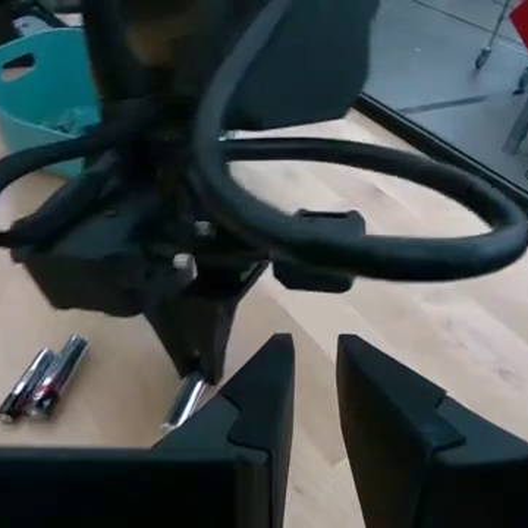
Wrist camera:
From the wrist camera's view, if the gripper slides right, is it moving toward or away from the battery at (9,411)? away from
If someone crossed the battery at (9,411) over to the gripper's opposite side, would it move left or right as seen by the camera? right
